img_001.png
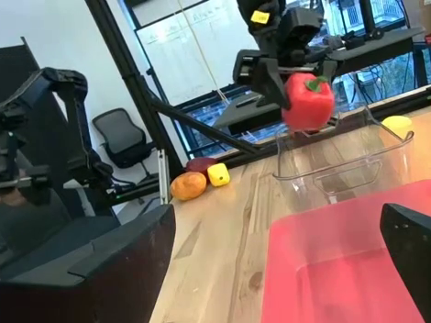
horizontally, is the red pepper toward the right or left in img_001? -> right
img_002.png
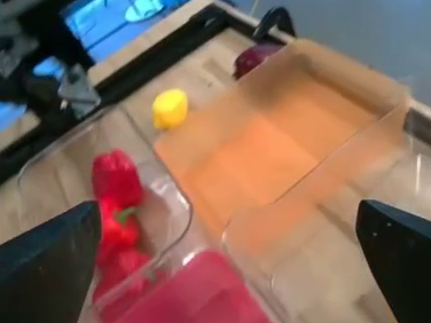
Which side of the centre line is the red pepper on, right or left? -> left
